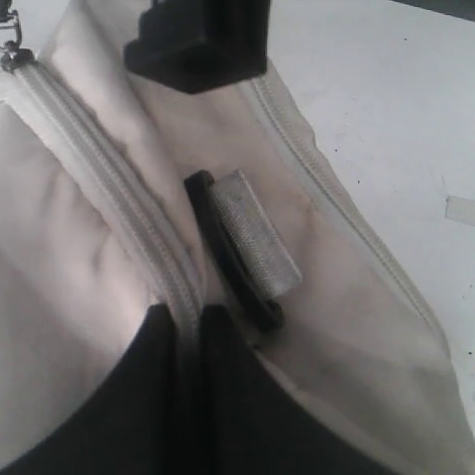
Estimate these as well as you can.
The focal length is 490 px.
Prompt: What tool-frame translation puts the tip on the grey zipper at 100,183 (centimetres)? A rough figure will do.
Response: 2 to the left; 3 up; 2 forward

Prompt: Which way is the tape strip at 472,214 from the gripper, left or right?
Response: right

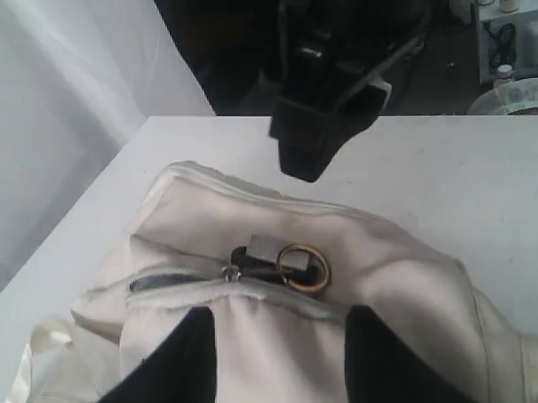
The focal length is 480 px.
Prompt: Which way is the zip slider at 229,276 from the gripper, left or right?
Response: left

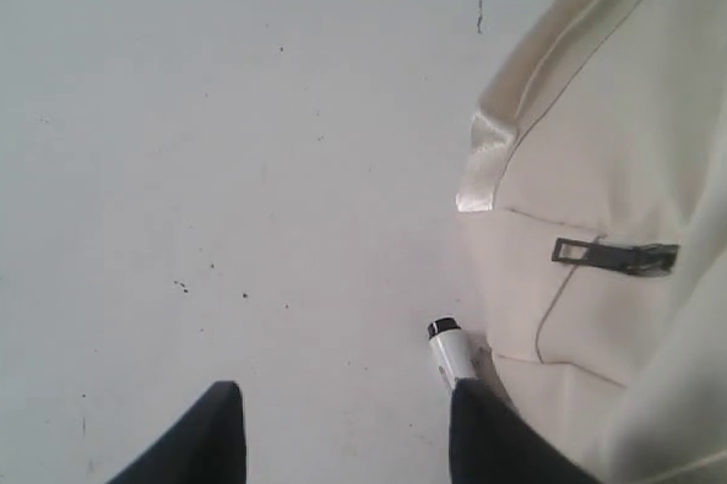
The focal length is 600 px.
Prompt: Which way is the white marker at 446,354 from the gripper, left or right?
Response: right

